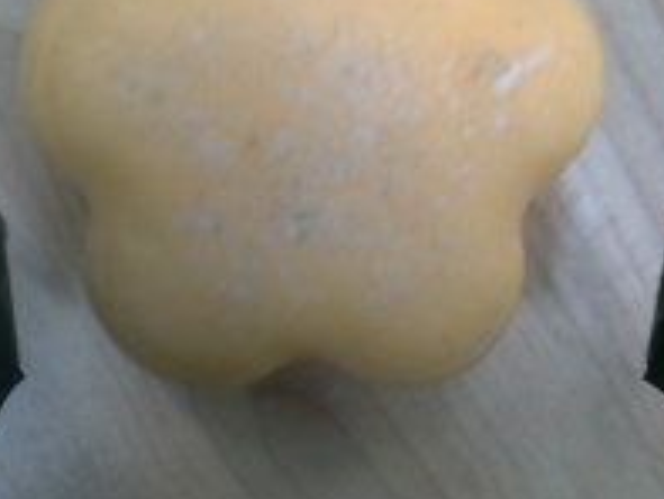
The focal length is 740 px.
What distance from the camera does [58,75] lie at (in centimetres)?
7.1

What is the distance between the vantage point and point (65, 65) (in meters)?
0.071

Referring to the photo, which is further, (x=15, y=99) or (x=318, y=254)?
(x=15, y=99)

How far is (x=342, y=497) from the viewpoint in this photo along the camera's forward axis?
0.121 m

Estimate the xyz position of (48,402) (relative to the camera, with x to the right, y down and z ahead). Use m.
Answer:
(-0.044, 0.024, 0.112)

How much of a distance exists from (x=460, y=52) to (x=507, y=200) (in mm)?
17

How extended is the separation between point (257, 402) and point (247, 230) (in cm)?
4.8

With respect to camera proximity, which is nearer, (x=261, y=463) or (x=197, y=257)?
(x=197, y=257)

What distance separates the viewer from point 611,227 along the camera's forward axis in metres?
0.116

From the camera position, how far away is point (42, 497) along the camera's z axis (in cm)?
11.5

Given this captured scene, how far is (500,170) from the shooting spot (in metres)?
0.079

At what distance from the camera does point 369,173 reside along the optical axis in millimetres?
75

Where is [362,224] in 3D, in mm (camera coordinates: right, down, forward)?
(3, -3, 77)

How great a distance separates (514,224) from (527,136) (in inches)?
0.40

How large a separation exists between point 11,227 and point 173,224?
0.138 feet

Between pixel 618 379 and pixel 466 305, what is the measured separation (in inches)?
2.14

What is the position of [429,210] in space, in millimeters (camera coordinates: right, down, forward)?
(10, -4, 77)

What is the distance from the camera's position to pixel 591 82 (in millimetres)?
80

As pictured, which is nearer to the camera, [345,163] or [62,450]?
[345,163]

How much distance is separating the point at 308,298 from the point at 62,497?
6.4cm

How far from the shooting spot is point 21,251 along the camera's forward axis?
0.106m
